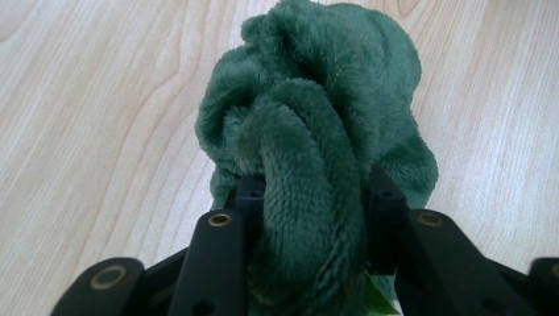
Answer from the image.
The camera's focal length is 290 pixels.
**how far away is the spot at pixel (x=38, y=173) from the camera in this shot**
16.3 cm

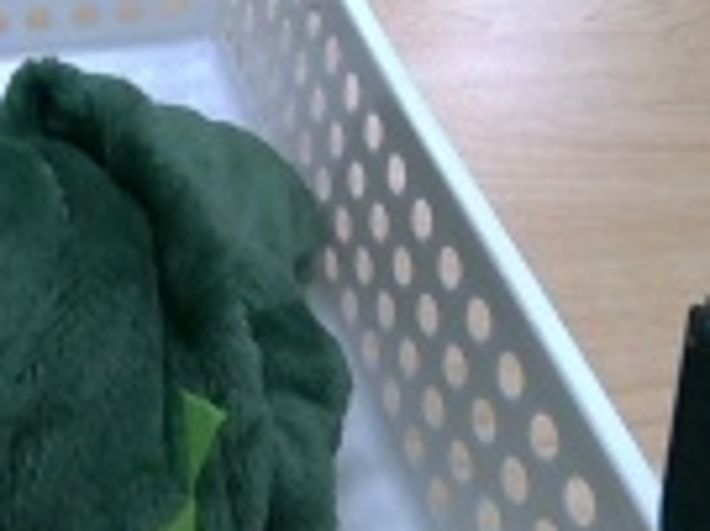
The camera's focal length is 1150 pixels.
**how far away is the spot at pixel (x=696, y=92) from the camera in this shot**
40.5 cm

